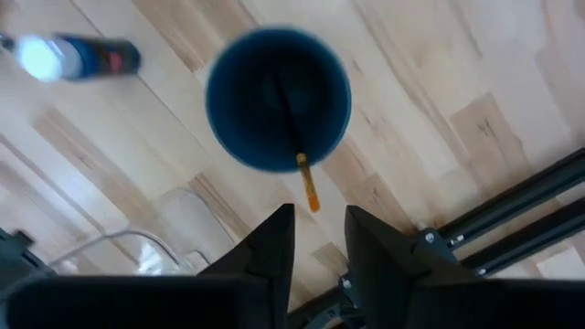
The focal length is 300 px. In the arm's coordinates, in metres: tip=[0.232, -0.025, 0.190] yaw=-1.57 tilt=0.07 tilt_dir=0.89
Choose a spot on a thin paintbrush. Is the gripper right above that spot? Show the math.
Thin paintbrush: pixel (300, 156)
Where the gripper would land: (315, 154)
Error right in the picture ≈ -0.010 m
Error up in the picture ≈ 0.000 m
Picture right, in the arm's axes = (cos(yaw), sin(yaw)) = (cos(-1.57), sin(-1.57)) = (0.001, -1.000)
Picture up, in the arm's axes = (-sin(yaw), cos(yaw)) = (1.000, 0.001)
Move = error right · picture right + error up · picture up = -0.010 · (0.001, -1.000) + 0.000 · (1.000, 0.001) = (0.000, 0.010) m
New position = tip + move = (0.232, -0.025) + (0.000, 0.010) = (0.232, -0.015) m
Length of the move = √(0.000² + 0.010²) = 0.010 m
Lined up (within 0.02 m)? 0.010 < 0.02, so yes
